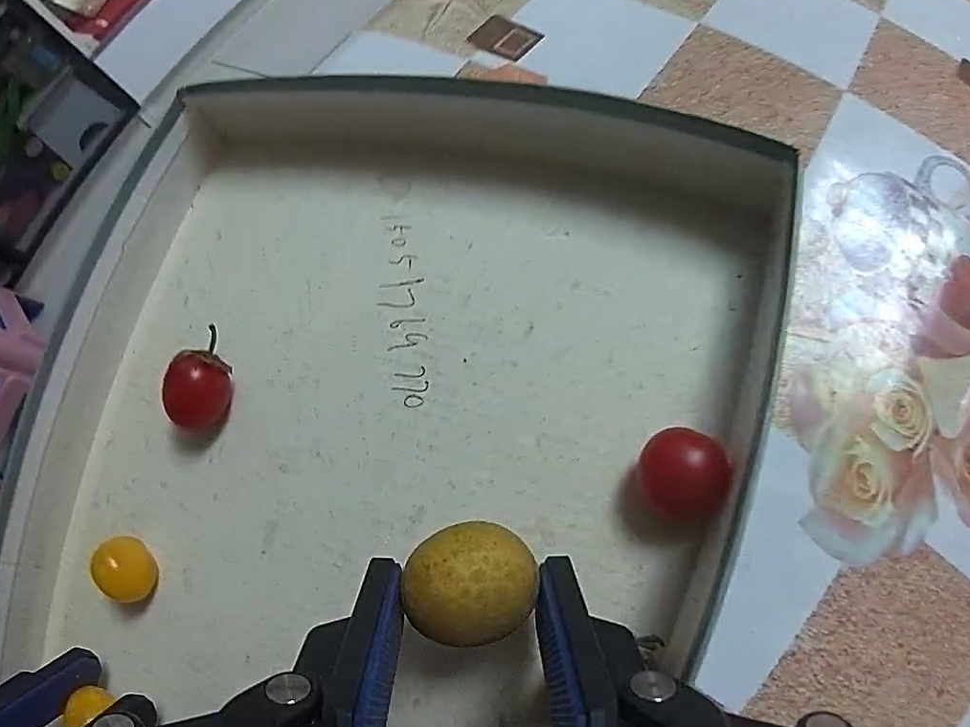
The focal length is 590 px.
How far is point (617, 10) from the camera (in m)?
0.183
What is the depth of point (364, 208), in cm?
17.8
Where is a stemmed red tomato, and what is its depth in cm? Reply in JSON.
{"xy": [195, 388], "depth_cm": 15.8}
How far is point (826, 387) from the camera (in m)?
0.137
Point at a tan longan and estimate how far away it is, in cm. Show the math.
Location: (470, 585)
Endpoints: (402, 584), (537, 584)
Span in the image = 537 - 402 = 135 px
Physical span: about 2.7 cm
Distance from the camera = focal length * physical span / span in the image = 590 * 2.7 / 135 = 11.8 cm
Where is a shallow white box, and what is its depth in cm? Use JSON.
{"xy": [481, 96], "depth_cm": 14.6}
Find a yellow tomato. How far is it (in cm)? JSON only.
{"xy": [123, 567], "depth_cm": 15.5}
